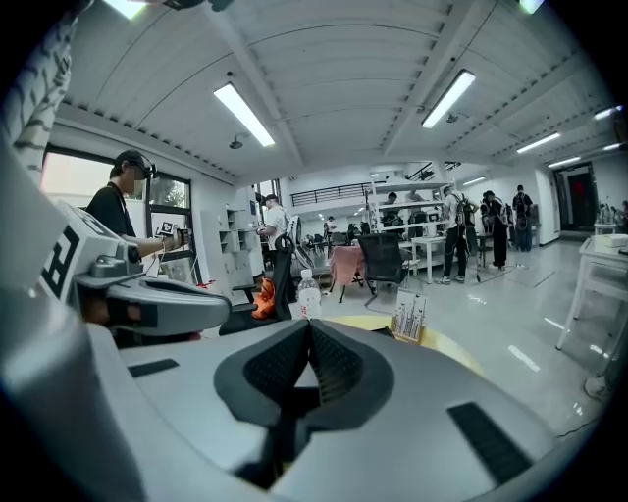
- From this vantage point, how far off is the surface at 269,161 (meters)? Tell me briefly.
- The surface at 269,161 is at a depth of 3.007 m.
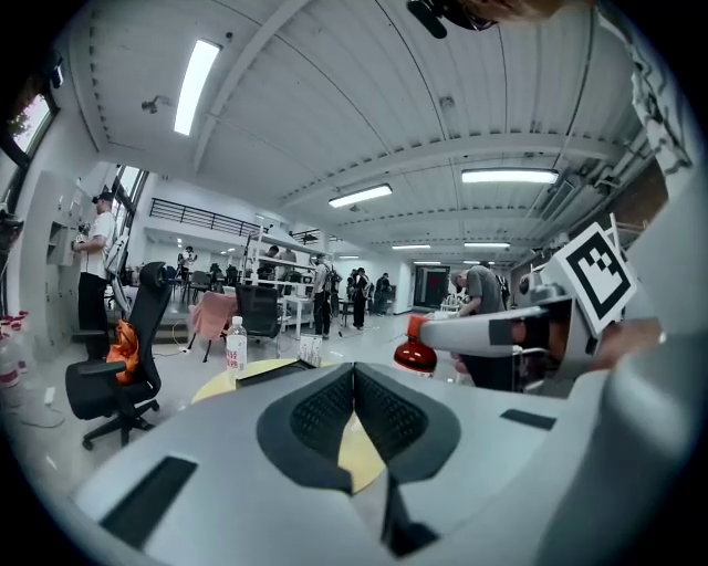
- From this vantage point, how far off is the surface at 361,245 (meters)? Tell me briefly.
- The surface at 361,245 is at a depth of 4.961 m.
